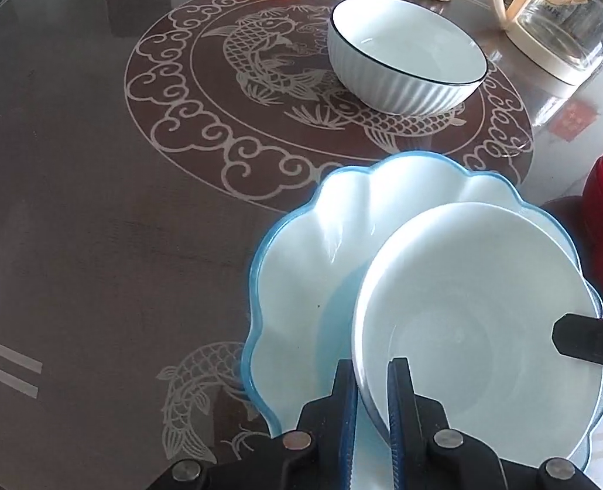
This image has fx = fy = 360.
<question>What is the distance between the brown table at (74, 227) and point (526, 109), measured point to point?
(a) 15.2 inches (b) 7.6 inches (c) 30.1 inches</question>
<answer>a</answer>
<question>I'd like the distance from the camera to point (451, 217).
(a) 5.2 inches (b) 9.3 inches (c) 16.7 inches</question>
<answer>a</answer>
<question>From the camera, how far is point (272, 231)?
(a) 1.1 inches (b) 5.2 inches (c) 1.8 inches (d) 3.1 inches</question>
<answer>b</answer>
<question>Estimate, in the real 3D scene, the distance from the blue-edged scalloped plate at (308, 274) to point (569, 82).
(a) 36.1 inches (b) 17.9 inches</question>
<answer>b</answer>
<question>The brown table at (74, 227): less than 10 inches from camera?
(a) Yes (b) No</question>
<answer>a</answer>
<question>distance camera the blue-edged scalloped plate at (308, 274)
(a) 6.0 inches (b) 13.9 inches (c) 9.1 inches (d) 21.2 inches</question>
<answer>a</answer>
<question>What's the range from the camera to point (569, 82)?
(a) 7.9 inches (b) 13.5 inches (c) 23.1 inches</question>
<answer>b</answer>
